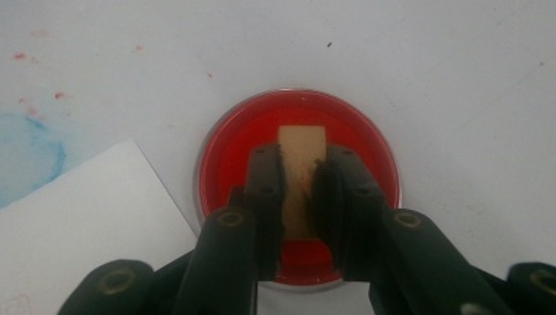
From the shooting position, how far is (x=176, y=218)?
126 millimetres

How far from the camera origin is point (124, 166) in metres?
0.131

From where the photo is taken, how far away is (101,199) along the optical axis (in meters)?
0.126

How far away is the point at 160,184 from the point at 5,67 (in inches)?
3.67

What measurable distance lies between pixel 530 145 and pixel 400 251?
131 millimetres

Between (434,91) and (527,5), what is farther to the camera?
(527,5)

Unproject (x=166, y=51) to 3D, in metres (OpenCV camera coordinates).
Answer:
(-0.053, -0.051, 0.151)

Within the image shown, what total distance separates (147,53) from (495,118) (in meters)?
0.170

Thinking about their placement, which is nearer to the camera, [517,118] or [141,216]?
[141,216]

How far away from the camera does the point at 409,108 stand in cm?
15.1

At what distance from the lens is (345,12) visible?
0.167m

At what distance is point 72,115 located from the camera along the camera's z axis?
0.137 meters

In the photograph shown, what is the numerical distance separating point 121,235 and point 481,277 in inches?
4.65

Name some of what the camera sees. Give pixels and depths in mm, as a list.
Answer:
- red dish (242, 137): 126 mm
- small tan block (302, 162): 98 mm

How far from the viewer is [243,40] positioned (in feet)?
0.513

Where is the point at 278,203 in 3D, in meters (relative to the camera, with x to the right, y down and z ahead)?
(0.000, 0.011, 0.077)

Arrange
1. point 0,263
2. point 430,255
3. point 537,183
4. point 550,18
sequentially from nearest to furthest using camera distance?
1. point 430,255
2. point 0,263
3. point 537,183
4. point 550,18

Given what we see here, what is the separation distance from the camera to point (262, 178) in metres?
0.083
